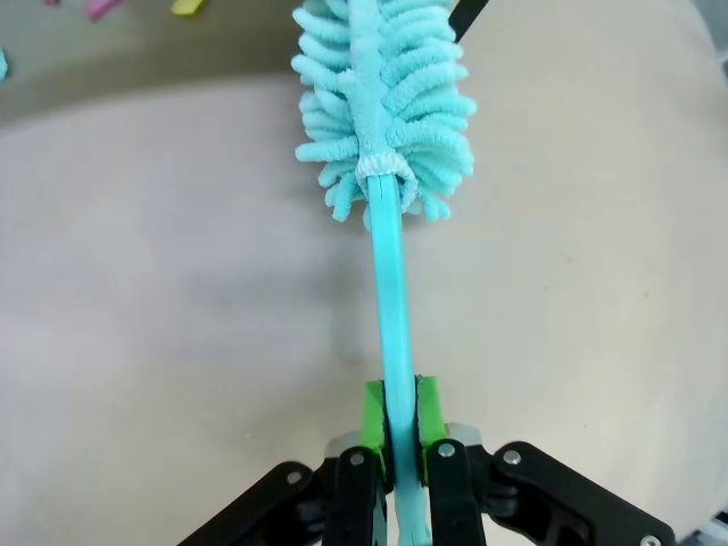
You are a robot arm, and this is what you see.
Question: Which one's further back, the surface at (199, 183) or the surface at (488, 272)?
Answer: the surface at (488, 272)

Question: Let me check the distance from the surface at (418, 97) to the surface at (157, 25).
Answer: 192 mm

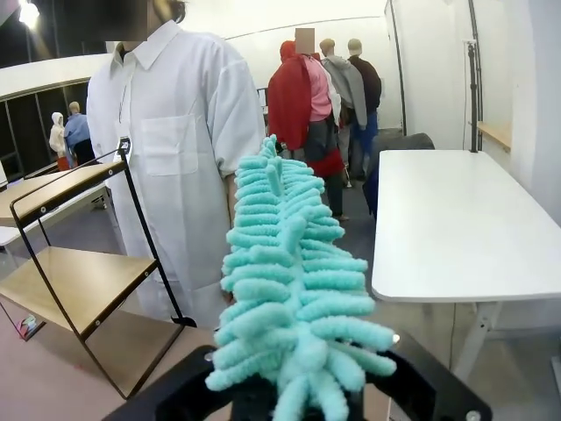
Question: Which one's further back, the surface at (443, 47) or the surface at (542, 108)?
Answer: the surface at (443, 47)

Question: Let me check the distance from the surface at (351, 224) to the surface at (322, 90).
Answer: 1084 mm

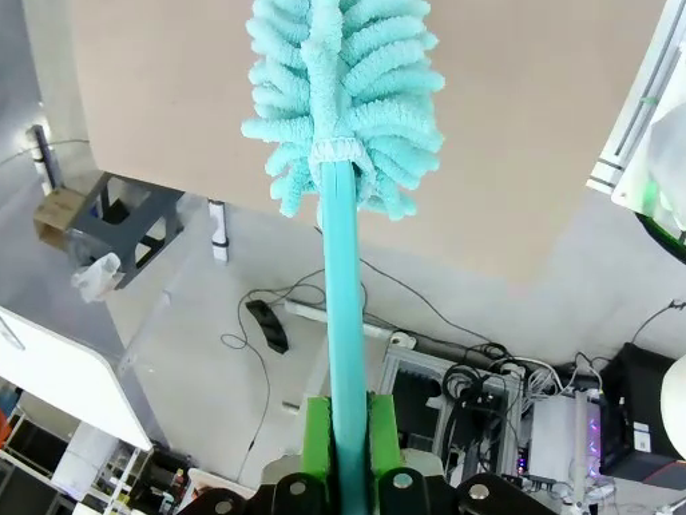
Question: Which one's further back, the surface at (79, 202) or the surface at (48, 270)?
Answer: the surface at (48, 270)

Question: Let me check the distance from the surface at (302, 348) to the surface at (58, 240).
Answer: 1301 mm

